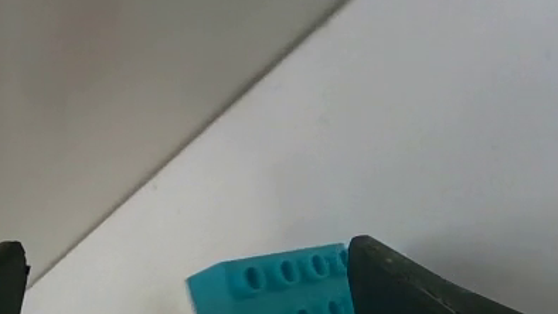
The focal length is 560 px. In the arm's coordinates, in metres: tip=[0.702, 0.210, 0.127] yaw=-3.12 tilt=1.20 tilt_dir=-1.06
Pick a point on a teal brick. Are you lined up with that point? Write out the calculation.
Teal brick: pixel (281, 309)
Spot straight below the gripper: (374, 243)
Offset right in the picture ≈ -0.002 m
Offset up in the picture ≈ -0.020 m
Picture right, in the arm's axes = (cos(yaw), sin(yaw)) = (cos(-3.12), sin(-3.12)) = (-1.000, -0.022)
Picture up, in the arm's axes = (-sin(yaw), cos(yaw)) = (0.022, -1.000)
Move = offset right * picture right + offset up * picture up = -0.002 * (-1.000, -0.022) + (-0.020) * (0.022, -1.000) = (0.002, 0.020) m
Target = tip + move = (0.702, 0.210) + (0.002, 0.020) = (0.704, 0.230) m
Distance to move = sqrt(0.002^2 + 0.020^2) = 0.02010 m
Lined up (within 0.02 m)? 0.02010 >= 0.02, so no
